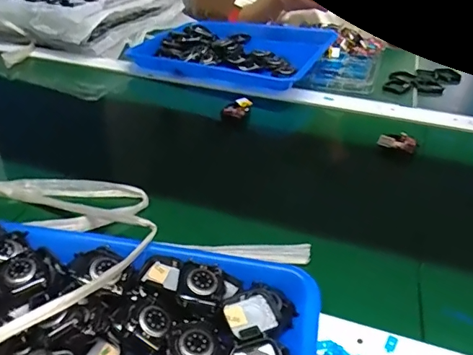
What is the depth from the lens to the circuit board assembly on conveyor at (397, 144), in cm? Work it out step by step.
Opposite edges: (379, 136), (417, 145)
Actual span across the view ≈ 5.4 cm
Span in the image = sqrt((417 - 379)^2 + (145 - 136)^2) = 39 px
Focal length ≈ 450 px
Depth = focal length * actual span / span in the image = 450 * 5.4 / 39 = 62.3 cm
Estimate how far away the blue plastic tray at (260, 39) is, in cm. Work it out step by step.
Opposite edges: (128, 48), (318, 60)
Actual span across the view ≈ 35.4 cm
Span in the image = sqrt((318 - 128)^2 + (60 - 48)^2) = 190 px
Depth = focal length * actual span / span in the image = 450 * 35.4 / 190 = 83.8 cm
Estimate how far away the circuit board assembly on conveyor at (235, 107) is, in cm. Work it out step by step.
Opposite edges: (224, 117), (250, 100)
Actual span across the view ≈ 4.7 cm
Span in the image = sqrt((250 - 224)^2 + (117 - 100)^2) = 31 px
Depth = focal length * actual span / span in the image = 450 * 4.7 / 31 = 68.2 cm
